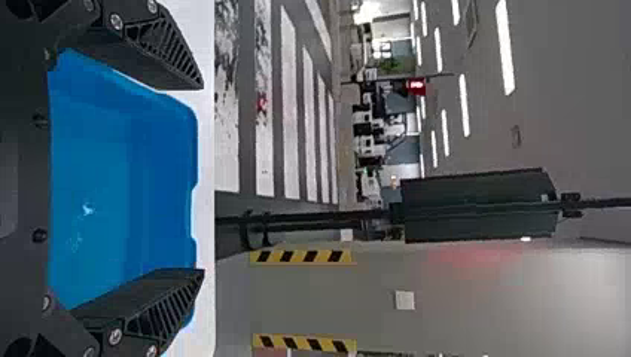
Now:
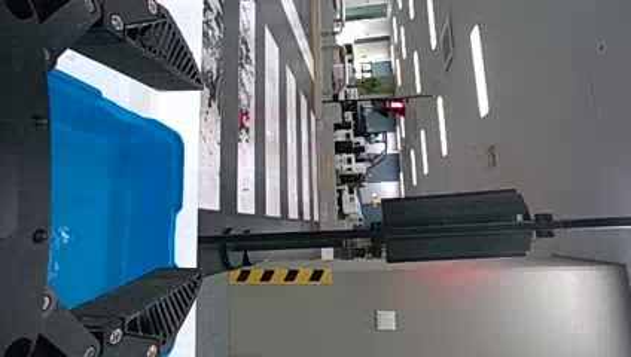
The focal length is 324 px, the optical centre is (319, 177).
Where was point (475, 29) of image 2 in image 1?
[501, 3]
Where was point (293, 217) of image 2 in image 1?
[312, 200]
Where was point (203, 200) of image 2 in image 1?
[222, 182]
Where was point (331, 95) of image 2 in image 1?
[349, 77]
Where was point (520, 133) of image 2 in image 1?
[547, 110]
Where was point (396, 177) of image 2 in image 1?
[416, 159]
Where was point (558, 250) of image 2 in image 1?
[586, 232]
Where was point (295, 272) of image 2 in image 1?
[314, 253]
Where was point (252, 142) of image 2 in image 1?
[270, 125]
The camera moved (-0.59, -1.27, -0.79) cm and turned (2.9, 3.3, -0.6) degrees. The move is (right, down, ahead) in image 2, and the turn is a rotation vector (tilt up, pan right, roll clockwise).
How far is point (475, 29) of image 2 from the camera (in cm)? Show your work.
Same point in image 1: (501, 3)
Lens distortion: small
Without the rotation = (501, 3) rotated by (-2.9, -3.3, 0.6) degrees = (475, 30)
Disparity in y = 30 - 29 = 1 px, too small to triangulate
Depth ≈ 430.8 cm
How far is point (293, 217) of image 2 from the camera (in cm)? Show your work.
Same point in image 1: (312, 200)
Lens distortion: small
Without the rotation = (312, 200) rotated by (-2.9, -3.3, 0.6) degrees = (293, 216)
Disparity in y = 216 - 217 = -1 px, too small to triangulate
Depth ≈ 469.7 cm
